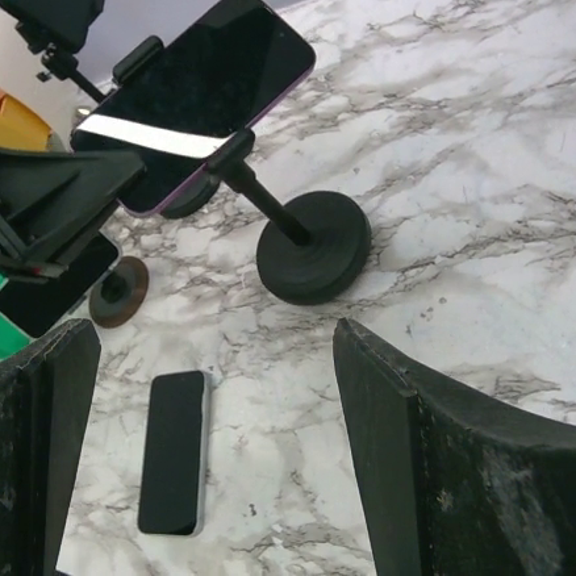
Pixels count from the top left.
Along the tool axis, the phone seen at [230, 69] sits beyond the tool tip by 20 cm.
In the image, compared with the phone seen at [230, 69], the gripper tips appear lower.
